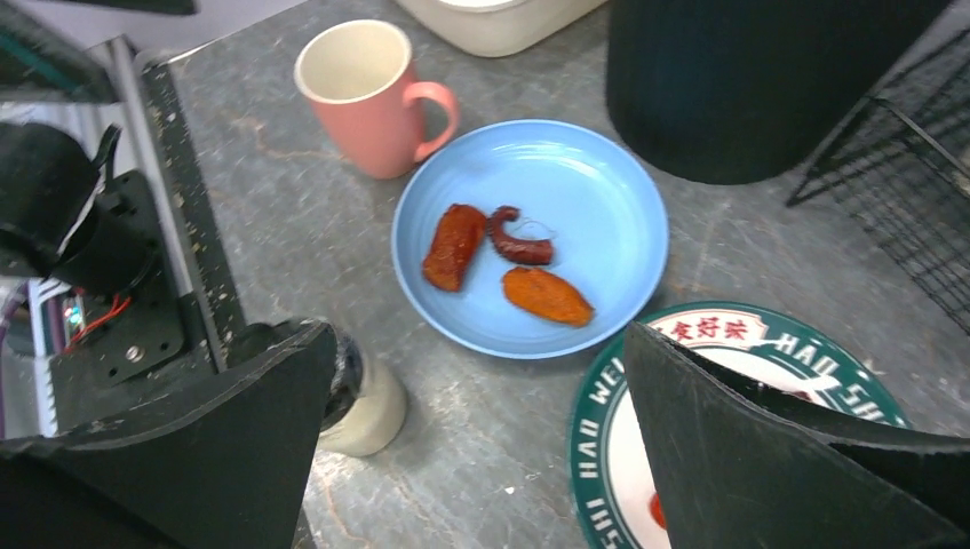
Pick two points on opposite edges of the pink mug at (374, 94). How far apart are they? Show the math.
True span ≈ 8.0 cm
Edge pixels: (328, 132), (413, 64)
Span in pixels = √((413 - 328)² + (132 - 64)²) = 109 px
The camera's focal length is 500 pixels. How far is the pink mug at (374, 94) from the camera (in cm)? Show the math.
Distance from the camera = focal length · true span / span in pixels = 500 · 8.0 / 109 = 36.7 cm
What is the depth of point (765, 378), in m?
0.317
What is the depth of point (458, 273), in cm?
35.5
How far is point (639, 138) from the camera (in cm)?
39.5
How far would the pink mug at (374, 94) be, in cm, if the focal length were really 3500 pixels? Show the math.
Distance from the camera = focal length · true span / span in pixels = 3500 · 8.0 / 109 = 256.9 cm
